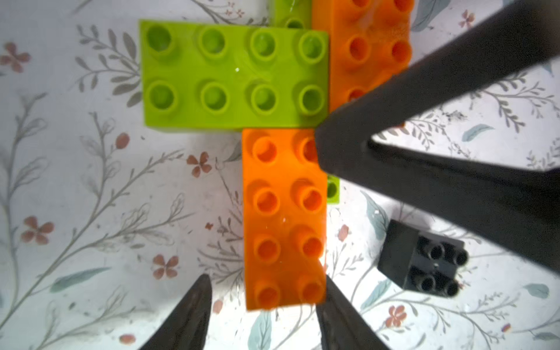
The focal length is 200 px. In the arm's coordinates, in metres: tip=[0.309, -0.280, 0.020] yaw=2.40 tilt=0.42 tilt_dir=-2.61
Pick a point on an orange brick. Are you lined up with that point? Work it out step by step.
Orange brick: pixel (366, 27)
Where the gripper would land: (263, 269)
Gap right in the picture ≈ 0.031 m
Gap up in the picture ≈ 0.098 m
Picture right, in the arm's axes = (cos(yaw), sin(yaw)) = (cos(2.40), sin(2.40)) = (-0.737, 0.675)
Picture up, in the arm's axes = (-sin(yaw), cos(yaw)) = (-0.675, -0.737)
Move = gap right × picture right + gap up × picture up = 0.031 × (-0.737, 0.675) + 0.098 × (-0.675, -0.737) = (-0.089, -0.051) m
Target = tip + move = (0.309, -0.280) + (-0.089, -0.051) = (0.220, -0.331) m
Distance to move = √((-0.089)² + (-0.051)²) = 0.103 m
Lined up (within 0.02 m)? 0.103 ≥ 0.02, so no
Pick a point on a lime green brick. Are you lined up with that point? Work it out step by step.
Lime green brick: pixel (226, 77)
Where the gripper would land: (263, 269)
Gap right in the picture ≈ -0.016 m
Gap up in the picture ≈ 0.081 m
Picture right, in the arm's axes = (cos(yaw), sin(yaw)) = (cos(2.40), sin(2.40)) = (-0.737, 0.675)
Picture up, in the arm's axes = (-sin(yaw), cos(yaw)) = (-0.675, -0.737)
Move = gap right × picture right + gap up × picture up = -0.016 × (-0.737, 0.675) + 0.081 × (-0.675, -0.737) = (-0.043, -0.070) m
Target = tip + move = (0.309, -0.280) + (-0.043, -0.070) = (0.266, -0.350) m
Distance to move = √((-0.043)² + (-0.070)²) = 0.082 m
Lined up (within 0.02 m)? 0.082 ≥ 0.02, so no
